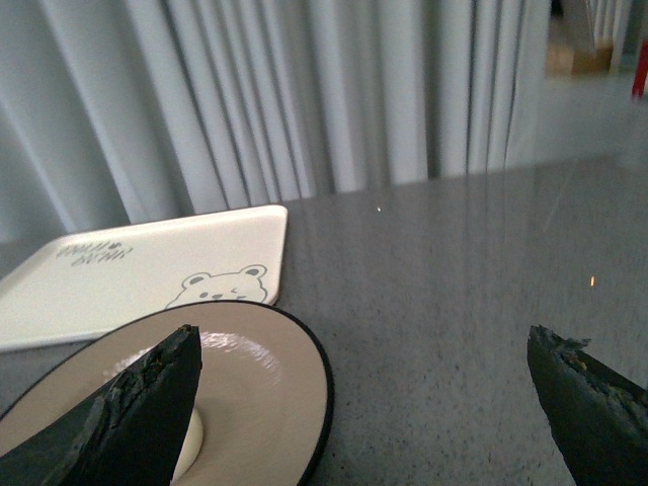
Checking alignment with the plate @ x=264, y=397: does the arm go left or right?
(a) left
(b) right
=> a
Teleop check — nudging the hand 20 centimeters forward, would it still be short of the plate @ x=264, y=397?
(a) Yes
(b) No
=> b
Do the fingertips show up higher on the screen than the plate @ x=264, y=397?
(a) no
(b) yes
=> b
